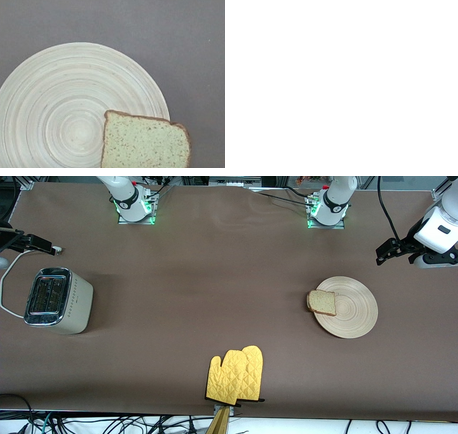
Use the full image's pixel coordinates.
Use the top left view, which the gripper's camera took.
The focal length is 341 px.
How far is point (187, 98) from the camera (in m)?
0.576
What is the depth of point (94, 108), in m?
0.575
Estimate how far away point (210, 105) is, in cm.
57.5
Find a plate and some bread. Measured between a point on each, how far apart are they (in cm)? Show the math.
Plate: pixel (55, 130), depth: about 58.3 cm
Bread: pixel (145, 150), depth: about 53.7 cm
Gap in the image plane: about 15.2 cm
Depth gap = 58.3 - 53.7 = 4.6 cm
Straight-line distance = sqrt(gap in the image plane^2 + depth gap^2) = sqrt(15.2^2 + 4.6^2) = 15.9 cm
